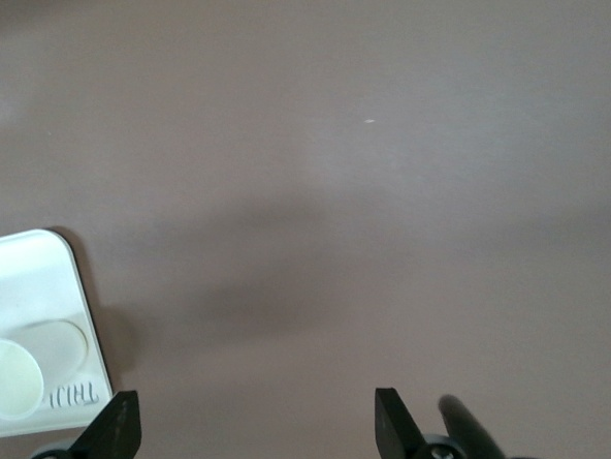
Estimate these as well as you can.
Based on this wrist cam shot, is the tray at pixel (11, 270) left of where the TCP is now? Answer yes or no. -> yes
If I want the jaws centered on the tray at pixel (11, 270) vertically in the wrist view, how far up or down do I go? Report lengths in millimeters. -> 7 up
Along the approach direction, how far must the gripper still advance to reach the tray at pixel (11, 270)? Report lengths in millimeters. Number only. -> 268
